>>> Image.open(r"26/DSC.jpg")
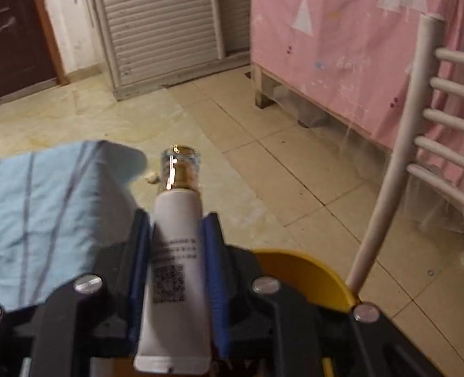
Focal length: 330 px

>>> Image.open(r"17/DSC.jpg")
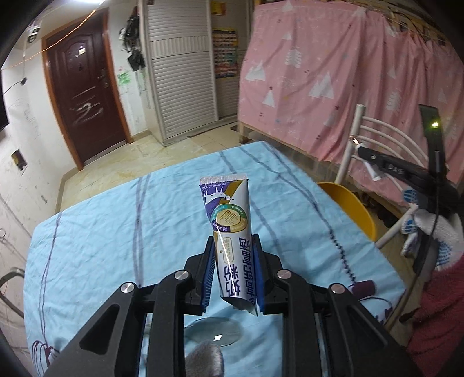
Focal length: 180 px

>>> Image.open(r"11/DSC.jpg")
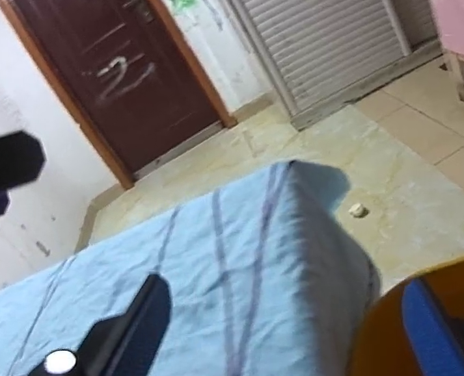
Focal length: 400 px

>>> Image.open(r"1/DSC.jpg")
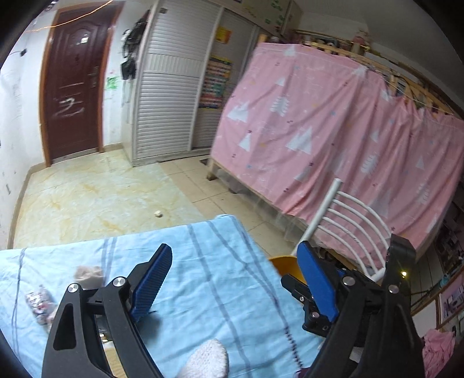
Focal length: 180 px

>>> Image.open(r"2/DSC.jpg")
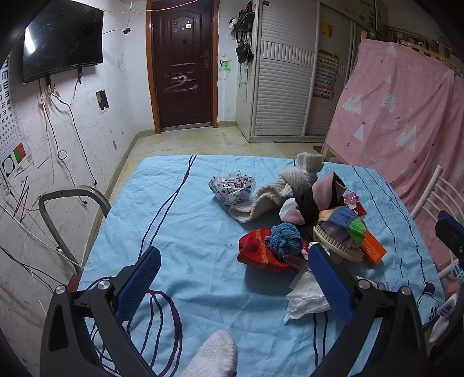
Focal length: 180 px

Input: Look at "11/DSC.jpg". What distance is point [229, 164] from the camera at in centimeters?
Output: 222.8
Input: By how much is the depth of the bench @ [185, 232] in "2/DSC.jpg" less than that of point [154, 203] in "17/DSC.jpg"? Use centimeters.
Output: 3.8
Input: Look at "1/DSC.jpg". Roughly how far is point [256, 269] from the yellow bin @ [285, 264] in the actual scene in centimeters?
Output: 24.1
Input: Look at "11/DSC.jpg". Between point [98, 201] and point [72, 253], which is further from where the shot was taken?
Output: point [98, 201]
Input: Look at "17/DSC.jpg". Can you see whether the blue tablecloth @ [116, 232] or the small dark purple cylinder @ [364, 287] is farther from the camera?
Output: blue tablecloth
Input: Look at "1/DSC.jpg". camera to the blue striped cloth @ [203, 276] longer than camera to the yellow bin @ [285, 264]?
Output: no
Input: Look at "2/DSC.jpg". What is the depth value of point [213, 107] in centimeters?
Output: 223.2
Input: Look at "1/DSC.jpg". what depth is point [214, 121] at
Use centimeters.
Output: 223.1
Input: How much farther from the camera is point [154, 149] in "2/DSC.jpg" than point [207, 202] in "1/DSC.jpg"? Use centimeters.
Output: 32.8
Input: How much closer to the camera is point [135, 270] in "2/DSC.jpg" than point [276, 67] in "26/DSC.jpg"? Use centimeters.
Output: 138.1
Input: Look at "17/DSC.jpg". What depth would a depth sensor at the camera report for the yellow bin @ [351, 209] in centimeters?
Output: 41.6
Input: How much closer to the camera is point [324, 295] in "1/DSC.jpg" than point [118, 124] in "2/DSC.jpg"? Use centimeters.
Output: 147.8
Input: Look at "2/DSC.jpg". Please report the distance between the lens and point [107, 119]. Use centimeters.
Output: 126.8
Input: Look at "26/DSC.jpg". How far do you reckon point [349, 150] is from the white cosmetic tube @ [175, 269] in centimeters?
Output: 128.0
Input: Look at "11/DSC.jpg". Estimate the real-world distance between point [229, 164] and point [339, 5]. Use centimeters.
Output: 103.7
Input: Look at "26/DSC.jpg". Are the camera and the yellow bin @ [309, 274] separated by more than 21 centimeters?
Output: yes
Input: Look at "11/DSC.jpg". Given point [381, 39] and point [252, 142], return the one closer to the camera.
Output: point [381, 39]
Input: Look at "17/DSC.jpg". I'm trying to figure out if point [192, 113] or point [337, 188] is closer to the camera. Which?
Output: point [337, 188]
